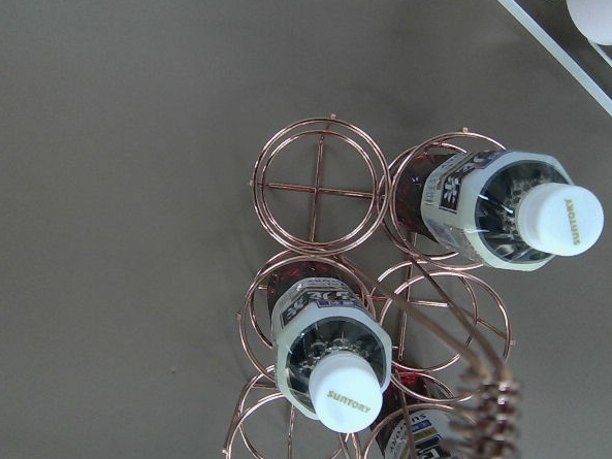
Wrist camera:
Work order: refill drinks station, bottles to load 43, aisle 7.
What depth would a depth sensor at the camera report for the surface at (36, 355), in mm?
437 millimetres
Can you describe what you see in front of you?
I see a copper-coloured wire rack on a grey surface, holding bottles with white caps and dark contents, with some of its rings left empty.
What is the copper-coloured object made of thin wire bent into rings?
A wire bottle holder
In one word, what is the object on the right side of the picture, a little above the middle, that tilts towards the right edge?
Bottle
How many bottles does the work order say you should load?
The work order says to load 43 bottles.
